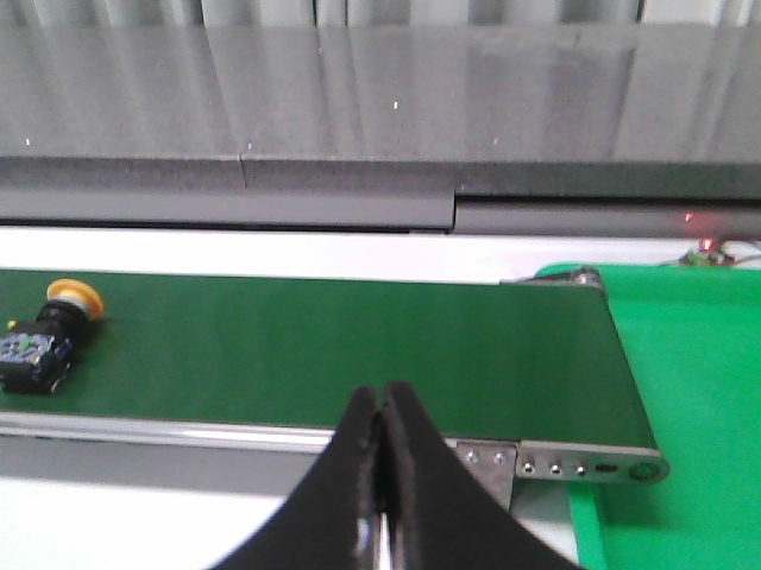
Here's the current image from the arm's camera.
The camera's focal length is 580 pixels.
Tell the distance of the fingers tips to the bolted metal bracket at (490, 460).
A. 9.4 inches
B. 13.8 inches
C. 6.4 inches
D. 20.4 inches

A.

